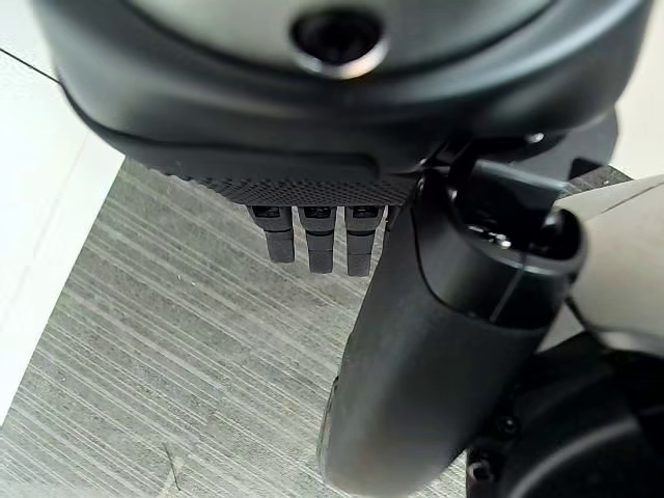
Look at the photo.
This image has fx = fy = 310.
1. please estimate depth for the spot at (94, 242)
587 millimeters
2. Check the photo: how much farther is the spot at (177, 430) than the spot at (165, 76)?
530 millimeters
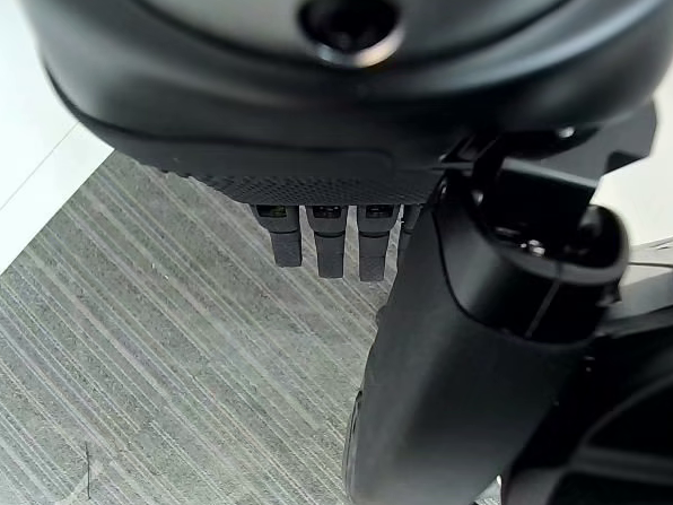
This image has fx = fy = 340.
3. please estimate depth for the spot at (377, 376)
79 millimeters
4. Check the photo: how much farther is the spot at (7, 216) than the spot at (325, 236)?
429 millimeters
